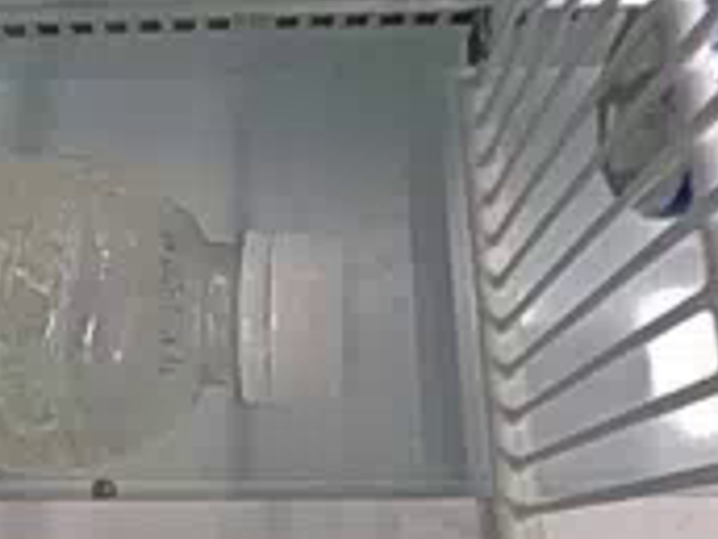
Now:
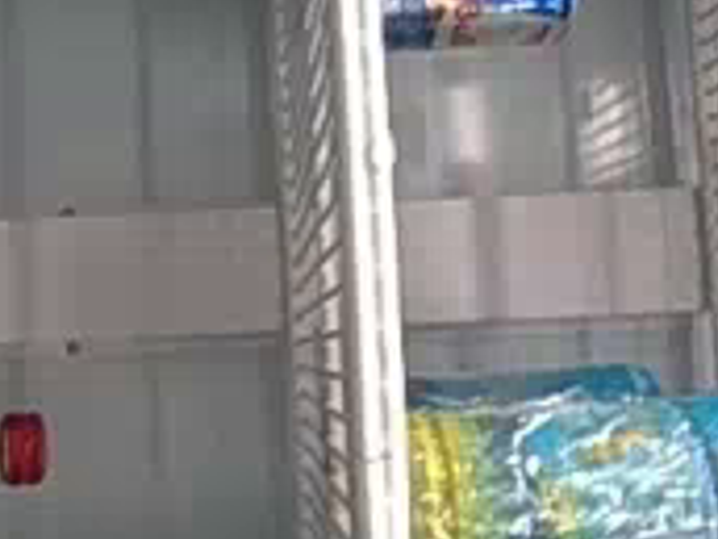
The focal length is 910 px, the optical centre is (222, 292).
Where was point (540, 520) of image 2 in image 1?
out of view
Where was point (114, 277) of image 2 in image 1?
out of view
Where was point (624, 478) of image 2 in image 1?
out of view
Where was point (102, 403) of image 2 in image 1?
out of view
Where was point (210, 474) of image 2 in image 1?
out of view
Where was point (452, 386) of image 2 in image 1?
out of view
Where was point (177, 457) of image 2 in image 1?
out of view
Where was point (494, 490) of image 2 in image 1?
out of view
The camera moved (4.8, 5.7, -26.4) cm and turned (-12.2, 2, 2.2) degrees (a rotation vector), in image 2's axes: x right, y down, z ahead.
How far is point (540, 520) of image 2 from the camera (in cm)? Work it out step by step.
In image 1: out of view, so can't triangulate
Depth by eye ≈ 29.6 cm
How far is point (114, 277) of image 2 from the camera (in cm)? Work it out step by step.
In image 1: out of view, so can't triangulate
Depth by eye ≈ 61.1 cm
